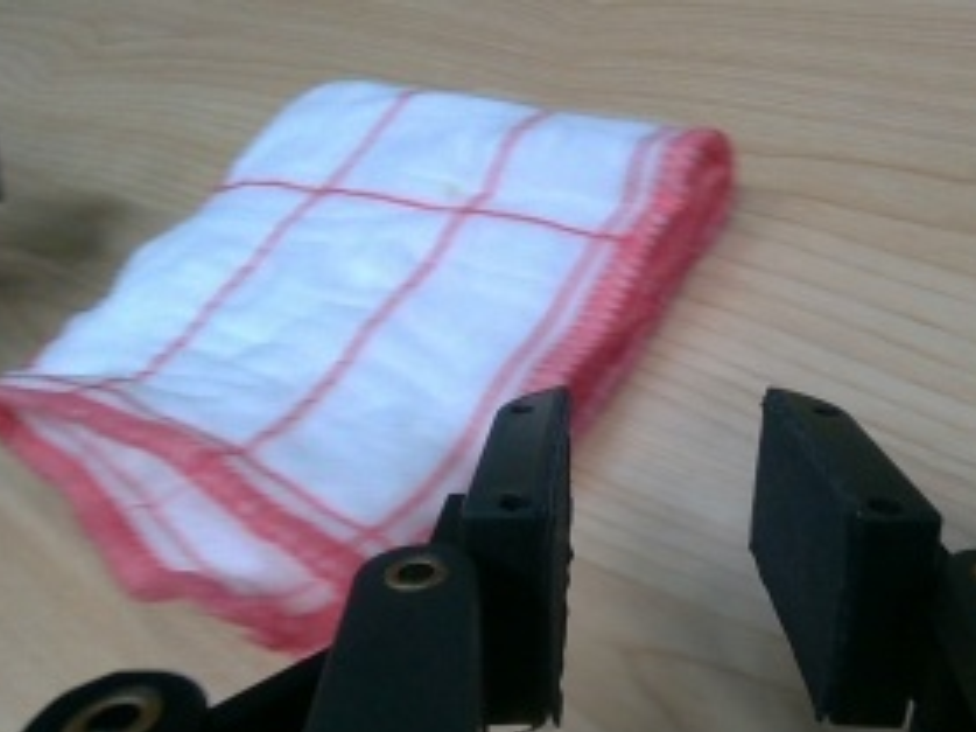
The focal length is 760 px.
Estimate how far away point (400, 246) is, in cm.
17.4
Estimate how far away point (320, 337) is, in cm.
16.1
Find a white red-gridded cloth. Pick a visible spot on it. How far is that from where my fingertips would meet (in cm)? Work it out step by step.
Where the fingertips would meet: at (650, 464), depth ~ 11.2 cm
White red-gridded cloth: at (428, 260), depth ~ 17.0 cm
Forward = object depth - fingertip depth = 17.0 - 11.2 = 5.8 cm
Right of the fingertips ~ -4.5 cm
Down from the fingertips ~ -4.2 cm
Distance = sqrt(forward**2 + right**2 + down**2) = sqrt(5.8**2 + (-4.5)**2 + (-4.2)**2) = 8.5 cm
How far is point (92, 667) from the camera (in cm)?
15.7
